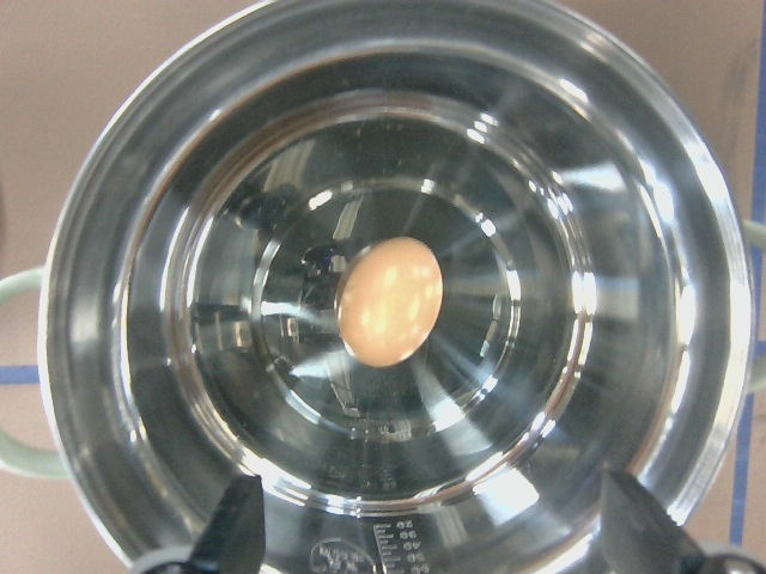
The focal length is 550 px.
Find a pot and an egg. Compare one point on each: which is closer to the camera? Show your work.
Pot: at (476, 463), depth ≈ 27.1 cm
Egg: at (391, 289), depth ≈ 24.4 cm
Compare the depths: 24.4 < 27.1
Closer: egg
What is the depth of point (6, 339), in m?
0.275
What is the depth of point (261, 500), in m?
0.144
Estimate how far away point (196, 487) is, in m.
0.202
